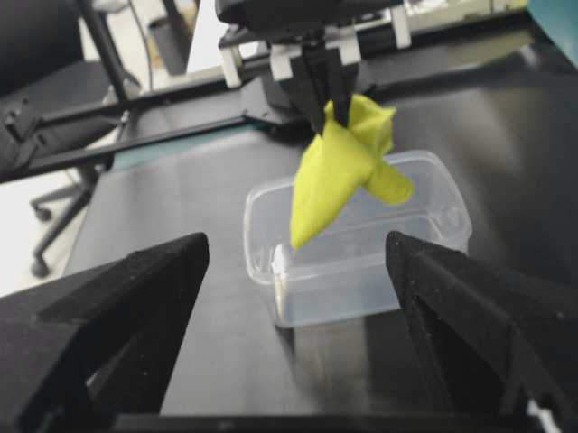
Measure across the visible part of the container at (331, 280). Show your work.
Real size ≈ 19.0 cm
Opposite edges: (247, 264), (468, 215)
Size in pixels = sqrt((468 - 247)^2 + (264 - 215)^2) = 226 px
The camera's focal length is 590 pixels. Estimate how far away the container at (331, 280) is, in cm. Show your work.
Depth = focal length * real size / size in pixels = 590 * 19.0 / 226 = 49.6 cm
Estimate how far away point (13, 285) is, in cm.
185.1
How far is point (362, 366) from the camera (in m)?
0.493
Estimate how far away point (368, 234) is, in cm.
60.4
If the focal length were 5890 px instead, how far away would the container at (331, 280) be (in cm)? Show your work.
Depth = focal length * real size / size in pixels = 5890 * 19.0 / 226 = 495.2 cm
